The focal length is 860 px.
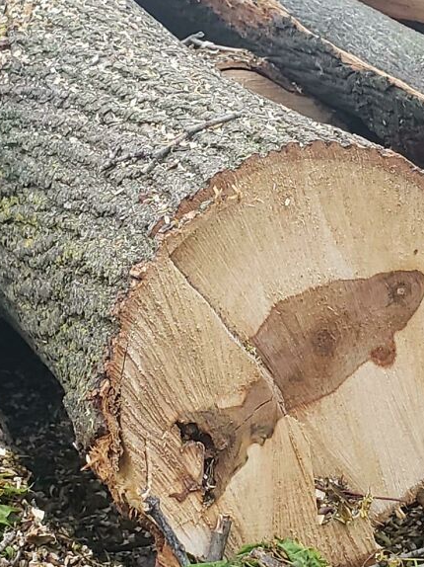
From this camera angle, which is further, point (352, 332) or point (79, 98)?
point (79, 98)

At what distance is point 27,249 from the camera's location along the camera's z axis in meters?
1.86

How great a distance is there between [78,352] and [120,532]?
0.58 meters

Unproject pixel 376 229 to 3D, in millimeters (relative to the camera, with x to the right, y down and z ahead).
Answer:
(315, -103, 1642)

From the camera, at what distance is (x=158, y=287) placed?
1.49 m

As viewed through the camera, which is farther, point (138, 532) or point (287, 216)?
point (138, 532)

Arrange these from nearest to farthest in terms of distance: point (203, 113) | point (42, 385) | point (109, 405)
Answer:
1. point (109, 405)
2. point (203, 113)
3. point (42, 385)

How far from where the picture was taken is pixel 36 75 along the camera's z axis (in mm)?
2081

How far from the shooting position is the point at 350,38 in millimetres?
2825

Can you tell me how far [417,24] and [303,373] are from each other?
239 cm

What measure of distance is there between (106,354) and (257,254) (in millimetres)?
322

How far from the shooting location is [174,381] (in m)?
1.49

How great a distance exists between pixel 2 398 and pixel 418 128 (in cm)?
138

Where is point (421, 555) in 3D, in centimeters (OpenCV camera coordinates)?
(51, 66, 206)

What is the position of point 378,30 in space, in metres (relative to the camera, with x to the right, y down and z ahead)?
(0.55, -0.84, 2.86)

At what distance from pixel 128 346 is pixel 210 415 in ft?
0.61

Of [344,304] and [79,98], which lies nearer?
[344,304]

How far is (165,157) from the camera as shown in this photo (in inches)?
65.0

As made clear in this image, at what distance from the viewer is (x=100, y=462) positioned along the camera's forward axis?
148 cm

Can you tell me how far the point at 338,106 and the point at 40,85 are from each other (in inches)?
40.5

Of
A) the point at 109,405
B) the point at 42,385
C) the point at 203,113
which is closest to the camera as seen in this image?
the point at 109,405

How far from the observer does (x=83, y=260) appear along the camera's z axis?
1.65 meters

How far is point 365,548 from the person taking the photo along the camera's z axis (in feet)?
5.43
